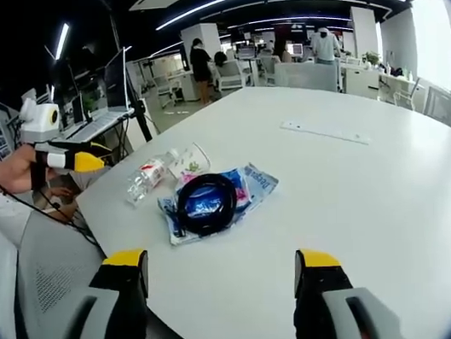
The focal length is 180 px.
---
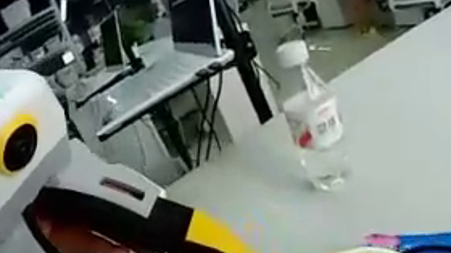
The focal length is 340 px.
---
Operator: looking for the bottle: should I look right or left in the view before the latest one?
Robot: left
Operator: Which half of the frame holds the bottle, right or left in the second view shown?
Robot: right
